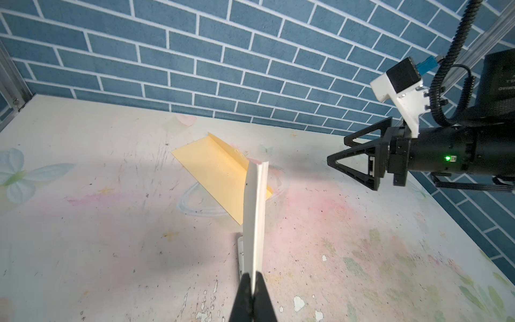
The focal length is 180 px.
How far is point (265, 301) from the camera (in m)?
0.072
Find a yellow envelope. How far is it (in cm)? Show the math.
Pixel: (215, 162)
Edges: (205, 189), (242, 154)
Size in pixels = √((242 - 205)² + (189 - 154)²) = 51 px
Actual size ≈ 11.7 cm
Distance = focal length × actual size / size in pixels = 180 × 11.7 / 51 = 41.3 cm
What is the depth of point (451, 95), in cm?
62.5
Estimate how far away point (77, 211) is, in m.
0.281
